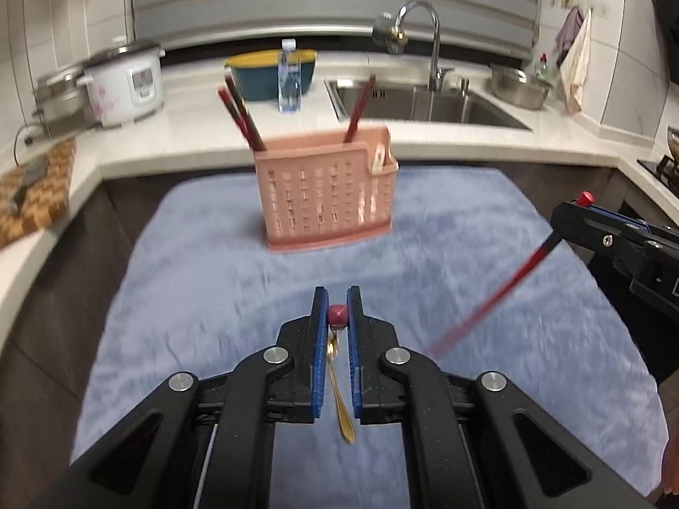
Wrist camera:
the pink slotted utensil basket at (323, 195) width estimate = 18.0 cm
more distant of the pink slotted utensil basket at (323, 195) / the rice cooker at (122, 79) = the rice cooker
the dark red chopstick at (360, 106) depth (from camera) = 40.0 cm
